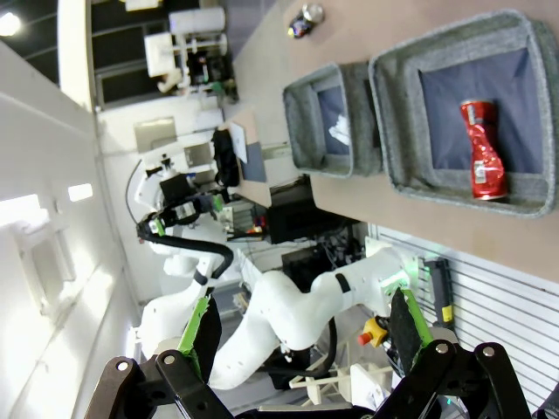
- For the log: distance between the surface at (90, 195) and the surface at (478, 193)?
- 484.8 cm.
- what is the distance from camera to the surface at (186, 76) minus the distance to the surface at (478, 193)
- 445.9 cm.
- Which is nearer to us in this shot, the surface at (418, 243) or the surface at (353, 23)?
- The surface at (353, 23).
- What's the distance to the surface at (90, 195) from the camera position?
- 414.5 cm.
